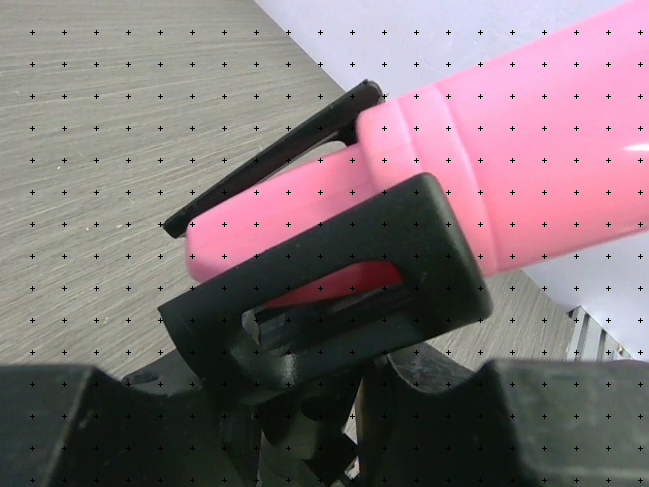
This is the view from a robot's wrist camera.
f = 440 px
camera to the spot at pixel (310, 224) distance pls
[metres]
About 0.075m
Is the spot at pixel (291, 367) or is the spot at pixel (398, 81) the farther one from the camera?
The spot at pixel (398, 81)
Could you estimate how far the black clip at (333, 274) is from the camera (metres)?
About 0.072m
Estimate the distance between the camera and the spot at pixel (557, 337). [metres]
About 0.532m
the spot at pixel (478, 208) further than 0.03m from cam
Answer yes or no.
Yes
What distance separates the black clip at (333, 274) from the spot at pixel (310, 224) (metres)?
About 0.009m
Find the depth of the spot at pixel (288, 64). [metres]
About 0.597m
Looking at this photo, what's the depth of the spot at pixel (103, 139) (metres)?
About 0.355m
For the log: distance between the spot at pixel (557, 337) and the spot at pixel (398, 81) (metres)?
About 0.393m
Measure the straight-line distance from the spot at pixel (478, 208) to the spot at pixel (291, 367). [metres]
About 0.040m
